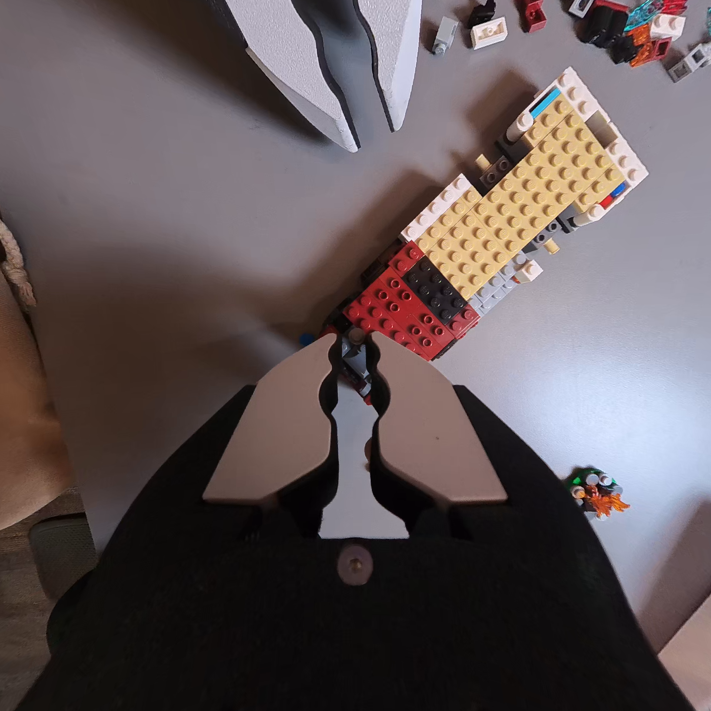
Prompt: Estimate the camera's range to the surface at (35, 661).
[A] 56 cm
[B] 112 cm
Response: B

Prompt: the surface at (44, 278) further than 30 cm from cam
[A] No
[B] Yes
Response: A

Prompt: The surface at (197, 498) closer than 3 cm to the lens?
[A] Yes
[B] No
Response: B

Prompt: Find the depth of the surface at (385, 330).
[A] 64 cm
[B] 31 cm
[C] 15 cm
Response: C

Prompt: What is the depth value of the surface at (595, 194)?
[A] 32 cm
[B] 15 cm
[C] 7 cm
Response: B

